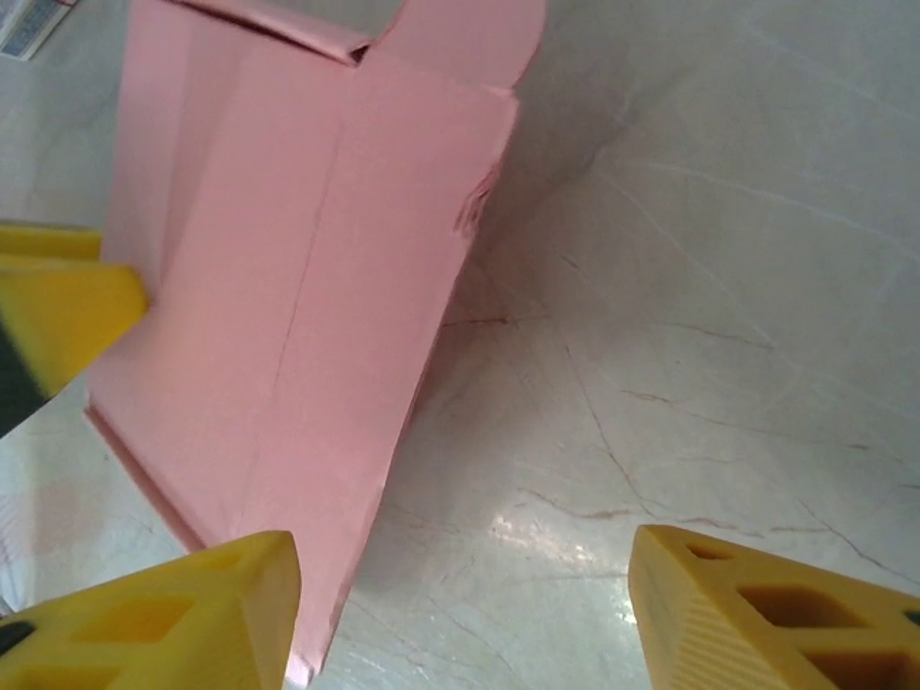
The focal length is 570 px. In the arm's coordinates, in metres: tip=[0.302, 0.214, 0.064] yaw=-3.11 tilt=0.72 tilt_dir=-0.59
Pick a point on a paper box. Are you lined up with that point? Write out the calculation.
Paper box: pixel (286, 286)
Going straight down, the gripper lands at: (591, 479)
Error right in the image ≈ -0.060 m
Error up in the image ≈ 0.047 m
Image right, in the arm's axes = (cos(yaw), sin(yaw)) = (cos(-3.11), sin(-3.11)) = (-1.000, -0.032)
Image up, in the arm's axes = (-sin(yaw), cos(yaw)) = (0.032, -1.000)
Move = error right · image right + error up · image up = -0.060 · (-1.000, -0.032) + 0.047 · (0.032, -1.000) = (0.062, -0.045) m
Target = tip + move = (0.302, 0.214) + (0.062, -0.045) = (0.364, 0.169) m
Length of the move = √(0.062² + (-0.045)²) = 0.077 m
Lined up (within 0.02 m)? 0.077 ≥ 0.02, so no
